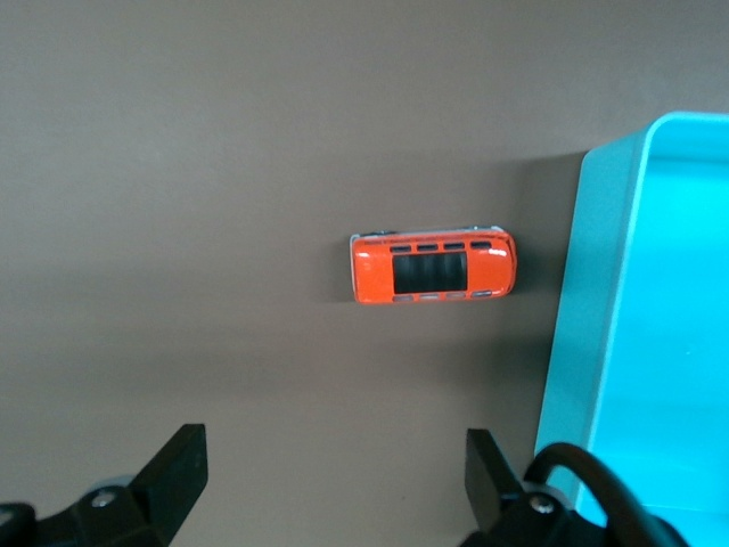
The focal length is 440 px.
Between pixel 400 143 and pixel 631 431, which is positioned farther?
pixel 631 431

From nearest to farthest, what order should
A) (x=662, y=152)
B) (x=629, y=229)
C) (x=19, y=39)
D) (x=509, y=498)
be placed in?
(x=509, y=498) → (x=629, y=229) → (x=662, y=152) → (x=19, y=39)

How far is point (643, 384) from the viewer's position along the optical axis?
0.360 metres

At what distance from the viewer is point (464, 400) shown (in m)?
0.373

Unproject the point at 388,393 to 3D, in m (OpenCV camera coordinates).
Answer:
(0.018, 0.100, 0.374)

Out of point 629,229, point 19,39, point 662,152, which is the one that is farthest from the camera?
point 19,39

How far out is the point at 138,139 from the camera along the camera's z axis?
1.126ft

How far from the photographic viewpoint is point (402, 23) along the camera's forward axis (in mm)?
320

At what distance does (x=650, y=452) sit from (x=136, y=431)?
0.448 metres

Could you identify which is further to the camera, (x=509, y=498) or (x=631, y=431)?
(x=631, y=431)

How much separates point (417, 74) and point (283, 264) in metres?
0.179

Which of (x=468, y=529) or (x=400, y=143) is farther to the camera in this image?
(x=468, y=529)

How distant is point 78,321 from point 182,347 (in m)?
0.093

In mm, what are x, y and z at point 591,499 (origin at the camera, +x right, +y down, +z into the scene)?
(184, 184, 357)

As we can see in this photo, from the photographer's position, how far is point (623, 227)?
25.2 cm

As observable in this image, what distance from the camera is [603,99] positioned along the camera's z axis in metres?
0.324

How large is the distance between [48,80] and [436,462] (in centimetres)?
44.2

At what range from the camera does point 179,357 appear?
37.6cm

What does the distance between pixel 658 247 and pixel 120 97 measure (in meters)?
0.433

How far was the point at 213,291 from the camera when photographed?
36.4 centimetres

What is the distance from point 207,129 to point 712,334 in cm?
43.0

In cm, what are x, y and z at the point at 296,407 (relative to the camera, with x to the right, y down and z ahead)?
(-6.1, 11.4, 38.0)

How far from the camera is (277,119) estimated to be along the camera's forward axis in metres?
0.336
